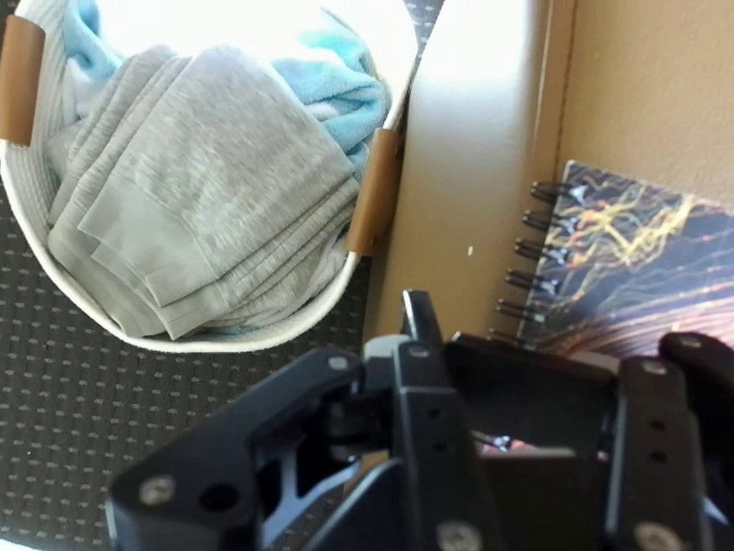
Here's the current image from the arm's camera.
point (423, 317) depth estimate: 15.1cm.
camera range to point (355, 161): 58.5cm.
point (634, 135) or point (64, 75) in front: Point (634, 135).
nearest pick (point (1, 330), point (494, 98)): Point (494, 98).
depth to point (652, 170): 15.5cm.
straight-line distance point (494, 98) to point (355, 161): 38.7cm.
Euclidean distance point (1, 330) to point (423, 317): 86.4cm.
